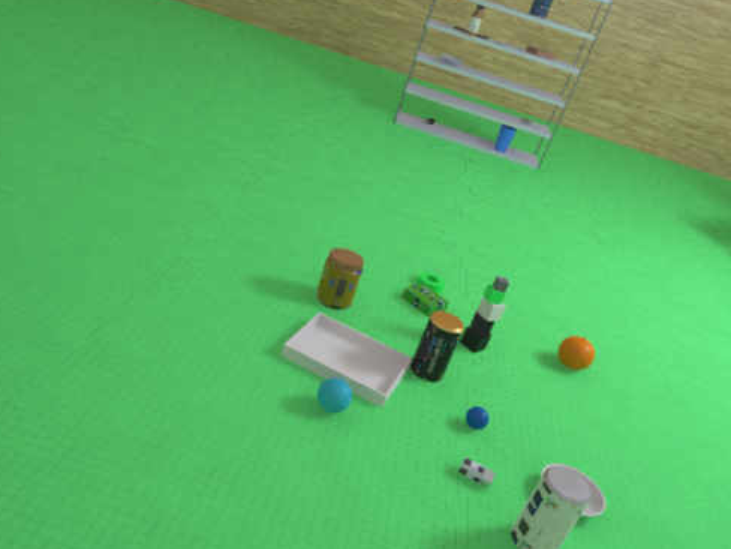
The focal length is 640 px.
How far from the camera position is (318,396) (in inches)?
40.60

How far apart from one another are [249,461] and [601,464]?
63.2 centimetres

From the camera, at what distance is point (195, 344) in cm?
109.6

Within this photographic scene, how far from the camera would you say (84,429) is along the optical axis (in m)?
0.860

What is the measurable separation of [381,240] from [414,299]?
0.318 meters

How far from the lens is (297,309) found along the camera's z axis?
50.90 inches

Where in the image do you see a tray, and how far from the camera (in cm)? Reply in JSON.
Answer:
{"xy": [348, 357], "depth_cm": 119.4}

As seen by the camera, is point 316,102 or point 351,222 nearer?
point 351,222

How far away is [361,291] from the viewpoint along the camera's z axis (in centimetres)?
144.0

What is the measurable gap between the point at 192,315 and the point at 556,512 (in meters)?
0.689

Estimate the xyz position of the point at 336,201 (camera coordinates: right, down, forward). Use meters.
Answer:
(-0.086, -0.211, 1.875)

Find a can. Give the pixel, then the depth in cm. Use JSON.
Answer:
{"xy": [550, 513], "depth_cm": 86.7}

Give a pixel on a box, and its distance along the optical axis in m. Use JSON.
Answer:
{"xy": [424, 299], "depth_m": 1.440}

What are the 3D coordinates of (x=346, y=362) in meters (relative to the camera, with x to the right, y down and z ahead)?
(-0.035, 0.161, 1.179)

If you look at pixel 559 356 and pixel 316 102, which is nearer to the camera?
pixel 559 356

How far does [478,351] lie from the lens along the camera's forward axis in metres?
1.360

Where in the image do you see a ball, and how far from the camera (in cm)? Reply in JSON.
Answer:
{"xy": [334, 395], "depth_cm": 101.5}

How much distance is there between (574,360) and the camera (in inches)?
54.30

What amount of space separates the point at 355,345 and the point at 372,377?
0.307 feet

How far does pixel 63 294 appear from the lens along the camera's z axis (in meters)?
1.105
